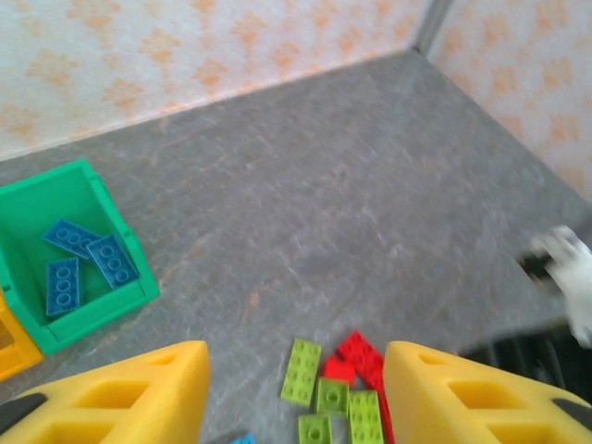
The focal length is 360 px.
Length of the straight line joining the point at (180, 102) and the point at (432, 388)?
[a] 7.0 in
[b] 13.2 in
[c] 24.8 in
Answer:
c
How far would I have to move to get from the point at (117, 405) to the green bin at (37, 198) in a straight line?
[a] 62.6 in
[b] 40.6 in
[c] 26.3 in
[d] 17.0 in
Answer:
d
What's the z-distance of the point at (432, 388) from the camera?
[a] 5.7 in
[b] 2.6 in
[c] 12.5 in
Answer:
b
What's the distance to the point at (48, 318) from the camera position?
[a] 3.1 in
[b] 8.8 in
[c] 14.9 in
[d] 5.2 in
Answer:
c
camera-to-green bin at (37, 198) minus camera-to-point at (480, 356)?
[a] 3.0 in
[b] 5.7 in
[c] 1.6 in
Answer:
b
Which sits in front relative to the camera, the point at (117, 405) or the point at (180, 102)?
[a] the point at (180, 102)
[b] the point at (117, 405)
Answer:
b
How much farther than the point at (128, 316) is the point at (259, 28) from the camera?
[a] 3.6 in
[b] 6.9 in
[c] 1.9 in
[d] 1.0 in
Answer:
b
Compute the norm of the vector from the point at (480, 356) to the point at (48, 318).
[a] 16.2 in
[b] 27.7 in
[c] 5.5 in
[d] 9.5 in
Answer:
a
